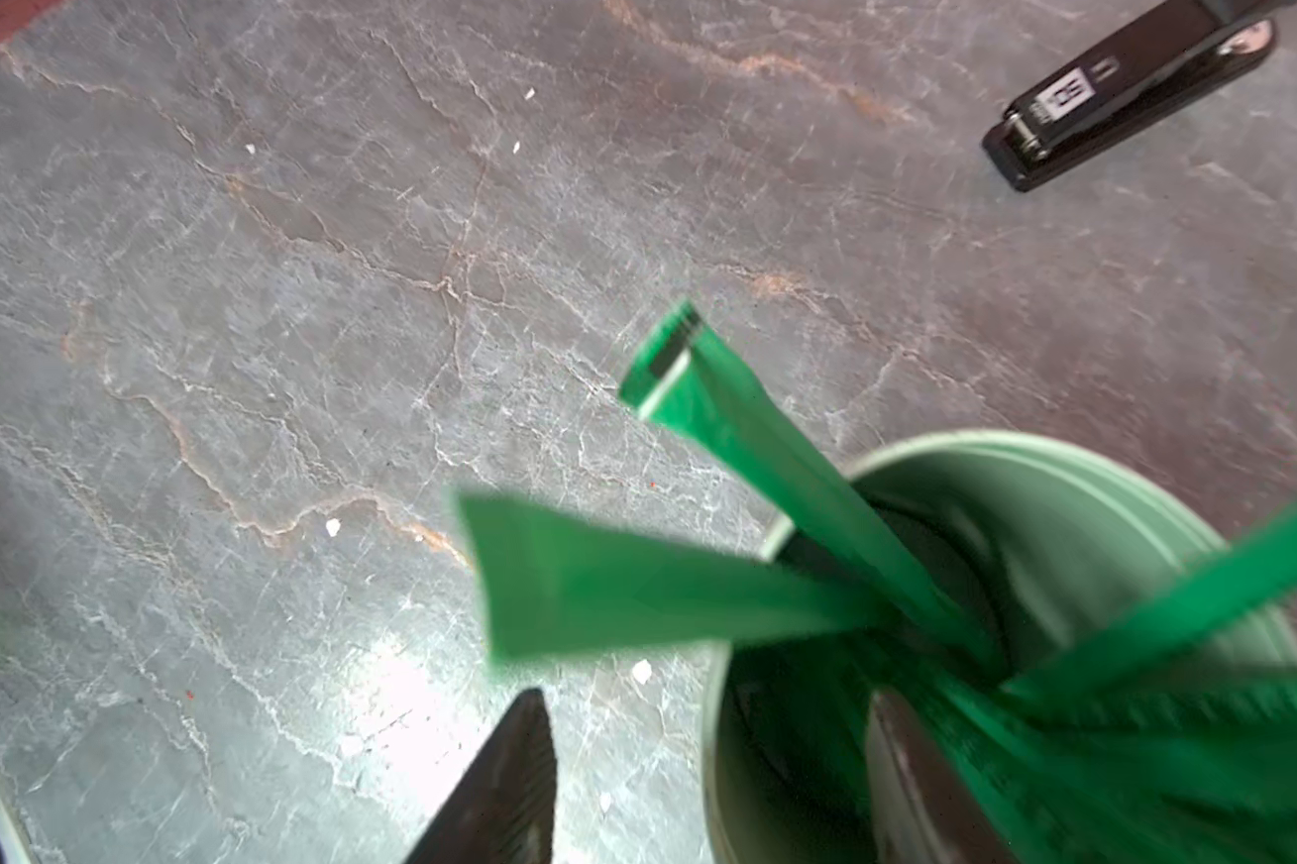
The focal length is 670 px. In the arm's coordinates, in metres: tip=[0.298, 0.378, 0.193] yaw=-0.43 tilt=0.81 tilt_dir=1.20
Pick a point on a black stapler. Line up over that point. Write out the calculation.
Black stapler: at (1198, 39)
Spot straight below the gripper: (746, 658)
Offset right in the image ≈ 0.190 m
Offset up in the image ≈ 0.225 m
Image right, in the arm's axes = (cos(yaw), sin(yaw)) = (cos(-0.43), sin(-0.43)) = (0.909, -0.417)
Image up, in the arm's axes = (-sin(yaw), cos(yaw)) = (0.417, 0.909)
Move = offset right × image right + offset up × image up = 0.190 × (0.909, -0.417) + 0.225 × (0.417, 0.909) = (0.267, 0.125) m
Target = tip + move = (0.298, 0.378) + (0.267, 0.125) = (0.565, 0.503) m
Distance to move = √(0.267² + 0.125²) = 0.295 m
Already lined up (within 0.02 m)? 0.295 ≥ 0.02, so no
